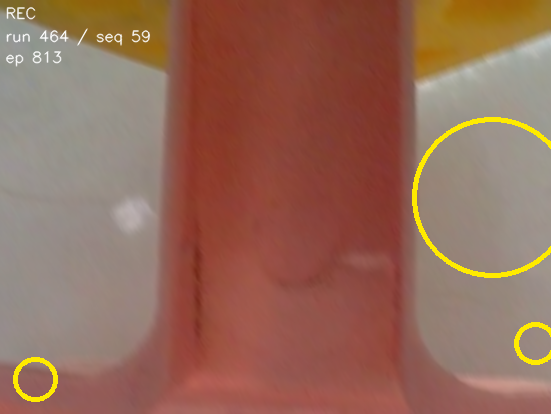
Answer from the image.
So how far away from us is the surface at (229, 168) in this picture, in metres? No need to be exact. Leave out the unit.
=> 0.07
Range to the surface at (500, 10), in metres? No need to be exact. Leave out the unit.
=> 0.07
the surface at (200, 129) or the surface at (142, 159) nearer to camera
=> surface at (200, 129)
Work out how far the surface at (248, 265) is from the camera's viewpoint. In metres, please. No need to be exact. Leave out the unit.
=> 0.07
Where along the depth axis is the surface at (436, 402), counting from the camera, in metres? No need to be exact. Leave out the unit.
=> 0.06
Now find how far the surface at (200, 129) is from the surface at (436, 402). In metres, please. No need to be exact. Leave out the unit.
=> 0.04
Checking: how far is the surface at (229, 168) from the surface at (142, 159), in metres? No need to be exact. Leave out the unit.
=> 0.06
